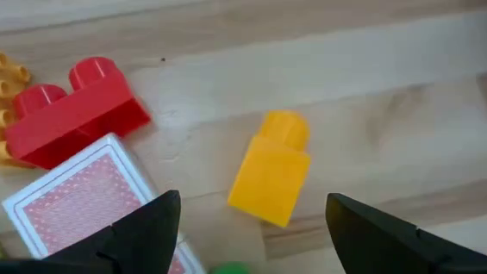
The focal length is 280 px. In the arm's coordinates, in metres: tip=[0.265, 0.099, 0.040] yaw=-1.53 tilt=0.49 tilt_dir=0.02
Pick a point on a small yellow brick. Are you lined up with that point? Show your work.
Small yellow brick: pixel (271, 177)
Going straight down, the gripper lands at: (249, 200)
Gap right in the image: about 0.010 m
Gap up in the image: about 0.012 m
Image right, in the arm's axes = (cos(yaw), sin(yaw)) = (cos(-1.53), sin(-1.53)) = (0.041, -0.999)
Image up, in the arm's axes = (-sin(yaw), cos(yaw)) = (0.999, 0.041)
Move = gap right * image right + gap up * image up = 0.010 * (0.041, -0.999) + 0.012 * (0.999, 0.041) = (0.012, -0.009) m
Goal = tip + move = (0.265, 0.099) + (0.012, -0.009) = (0.277, 0.090) m
Length of the move = sqrt(0.012^2 + (-0.009)^2) = 0.015 m
Lined up (within 0.02 m)? 0.015 < 0.02, so yes
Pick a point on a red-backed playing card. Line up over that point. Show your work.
Red-backed playing card: pixel (82, 206)
Going straight down, the gripper lands at: (249, 200)
Gap right in the image: about -0.084 m
Gap up in the image: about -0.004 m
Image right, in the arm's axes = (cos(yaw), sin(yaw)) = (cos(-1.53), sin(-1.53)) = (0.041, -0.999)
Image up, in the arm's axes = (-sin(yaw), cos(yaw)) = (0.999, 0.041)
Move = gap right * image right + gap up * image up = -0.084 * (0.041, -0.999) + (-0.004) * (0.999, 0.041) = (-0.007, 0.084) m
Goal = tip + move = (0.265, 0.099) + (-0.007, 0.084) = (0.258, 0.183) m
Length of the move = sqrt((-0.007)^2 + 0.084^2) = 0.084 m
Lined up already (within 0.02 m)? 0.084 >= 0.02, so no
